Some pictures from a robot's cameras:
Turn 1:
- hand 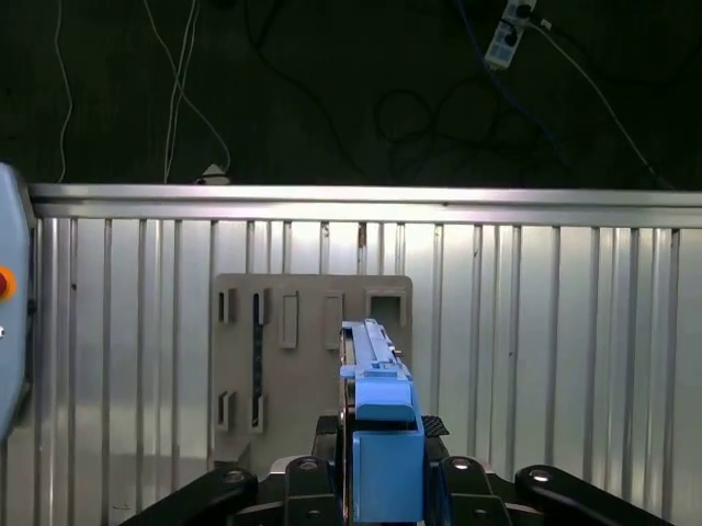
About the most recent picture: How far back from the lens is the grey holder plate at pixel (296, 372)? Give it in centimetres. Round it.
Approx. 46 centimeters

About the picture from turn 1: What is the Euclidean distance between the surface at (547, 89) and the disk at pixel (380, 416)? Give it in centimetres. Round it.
Approx. 139 centimeters

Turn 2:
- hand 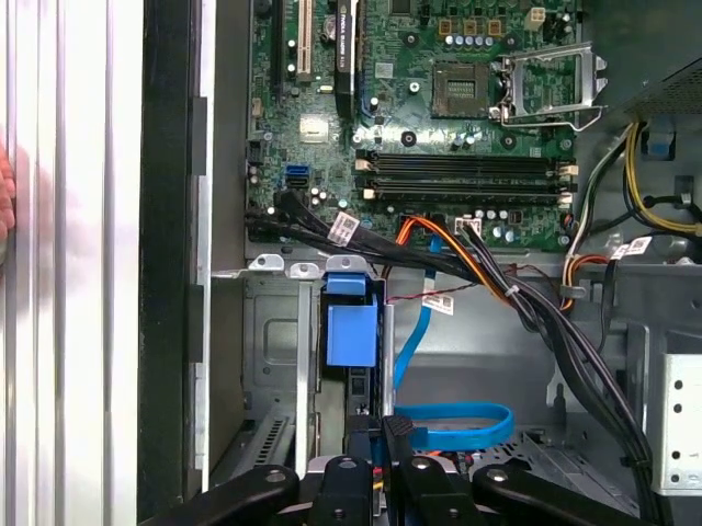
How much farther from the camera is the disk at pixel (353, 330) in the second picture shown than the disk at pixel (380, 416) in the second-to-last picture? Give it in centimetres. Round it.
6 centimeters

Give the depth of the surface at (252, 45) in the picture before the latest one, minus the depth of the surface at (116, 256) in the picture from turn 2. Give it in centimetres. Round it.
97 centimeters

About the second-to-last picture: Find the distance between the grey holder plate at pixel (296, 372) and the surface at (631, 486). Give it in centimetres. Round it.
Approx. 37 centimeters

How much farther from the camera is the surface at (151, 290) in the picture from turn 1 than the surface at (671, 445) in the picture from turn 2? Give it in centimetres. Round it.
29 centimeters

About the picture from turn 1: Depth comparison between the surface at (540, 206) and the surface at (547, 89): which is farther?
The surface at (547, 89)

